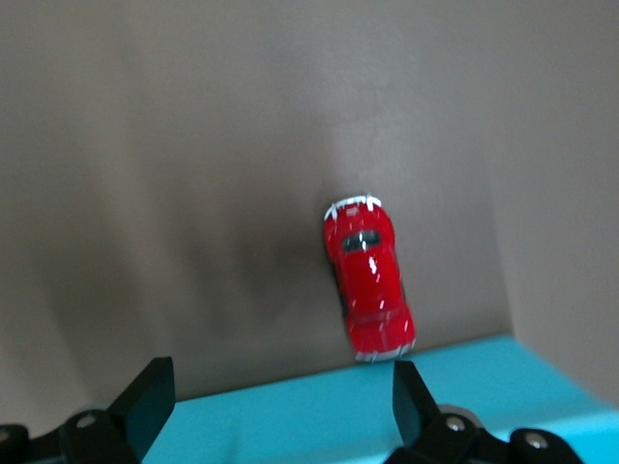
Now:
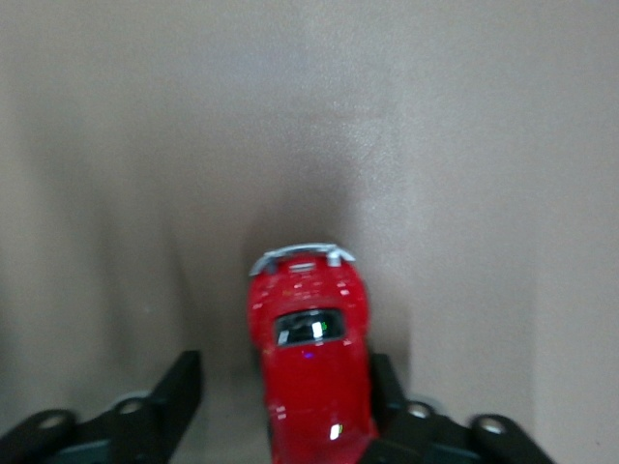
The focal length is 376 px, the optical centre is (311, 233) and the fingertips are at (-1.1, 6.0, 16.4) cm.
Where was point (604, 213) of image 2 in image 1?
[528, 148]
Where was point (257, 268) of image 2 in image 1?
[327, 214]
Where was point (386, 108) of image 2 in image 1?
[376, 110]
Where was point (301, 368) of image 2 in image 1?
[360, 265]
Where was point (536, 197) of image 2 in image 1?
[481, 148]
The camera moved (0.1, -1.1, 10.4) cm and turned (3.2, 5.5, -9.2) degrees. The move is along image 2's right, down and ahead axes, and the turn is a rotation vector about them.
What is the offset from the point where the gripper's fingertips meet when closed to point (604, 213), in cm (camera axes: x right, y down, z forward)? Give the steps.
In image 1: (528, 148)
Lens distortion: small
Corrected for the turn = (528, 148) rotated by (-3.2, -5.5, 9.2) degrees = (489, 204)
Disparity in x = 489 − 604 = -115 px
Pixels from centre = 489 − 311 = 178 px
Depth = (focal length × move right − pixels from centre × move ahead) / disparity = (376 × 0.1 − 178 × 10.4) / (-115) = (37.6 − 1851.2) / (-115) = -1813.6 / (-115) = 15.8 cm
Right of the camera ≈ 12.5 cm
Down from the camera ≈ -0.9 cm
Offset = (right, down, depth) − fingertips = (12.5, -0.9, 15.8) − (-1.1, 6.0, 16.4) = (13.6, -6.9, -0.6) cm
Between the fingers? no
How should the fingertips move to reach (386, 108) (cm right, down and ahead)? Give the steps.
In image 1: (376, 110)
Lens distortion: small
Corrected for the turn = (376, 110) rotated by (-3.2, -5.5, 9.2) degrees = (355, 143)
Disparity in y = 143 − 108 = 35 px
Pixels from centre = 143 − 233 = -90 px
Depth = (focal length × move down − pixels from centre × move ahead) / disparity = (376 × (-1.1) − (-90) × 10.4) / 35 = (-413.6 − (-936)) / 35 = 522.4 / 35 = 14.9 cm
Right of the camera = (x − centre x) × depth / focal length = (386 − 311) × 14.9 / 376 = 3.0 cm
Down from the camera = (y − centre y) × depth / focal length = (108 − 233) × 14.9 / 376 = -5.0 cm
Offset = (right, down, depth) − fingertips = (3.0, -5.0, 14.9) − (-1.1, 6.0, 16.4) = (4.1, -11.0, -1.5) cm
Between the fingers? no
